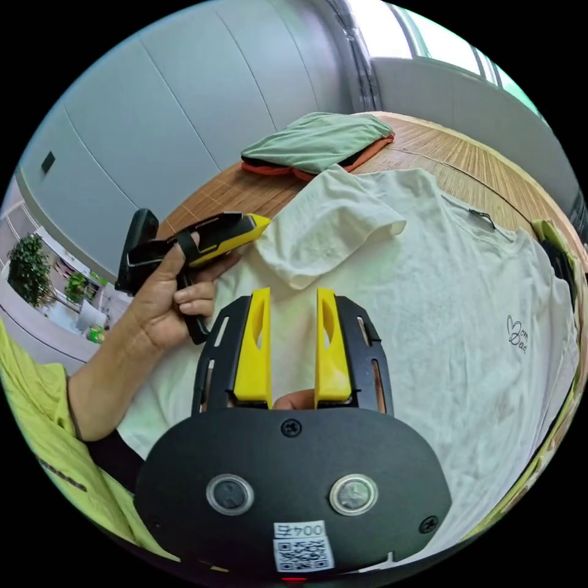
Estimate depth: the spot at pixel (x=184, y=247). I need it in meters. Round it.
0.16
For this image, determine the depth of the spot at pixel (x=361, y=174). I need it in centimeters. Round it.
26
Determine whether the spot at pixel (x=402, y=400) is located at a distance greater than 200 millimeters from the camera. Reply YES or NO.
NO
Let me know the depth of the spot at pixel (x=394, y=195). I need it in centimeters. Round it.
22
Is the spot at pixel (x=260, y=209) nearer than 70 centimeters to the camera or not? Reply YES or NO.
YES
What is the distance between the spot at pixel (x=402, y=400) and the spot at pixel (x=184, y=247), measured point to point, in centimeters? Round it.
26
